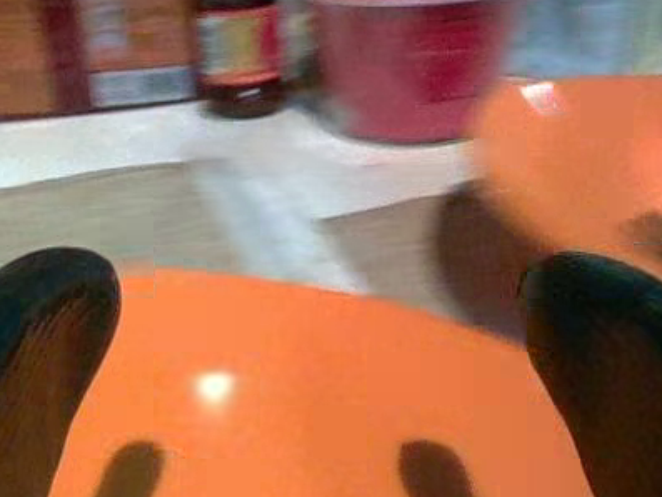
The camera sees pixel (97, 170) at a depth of 35 centimetres.
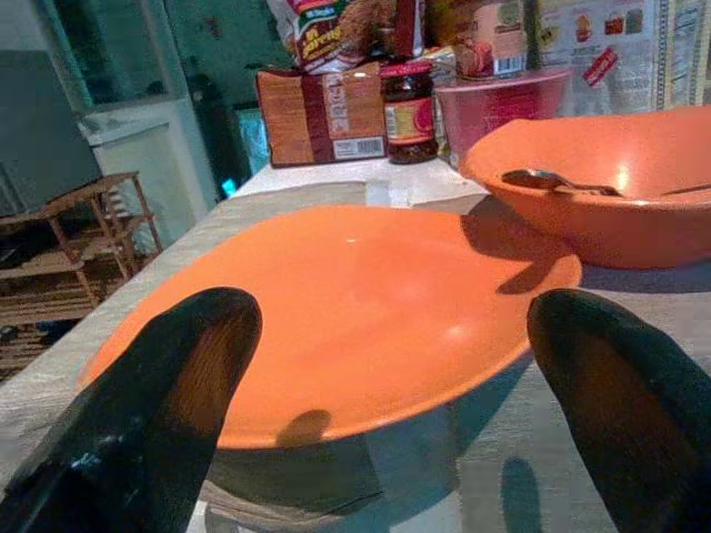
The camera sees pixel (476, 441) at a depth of 20 centimetres.
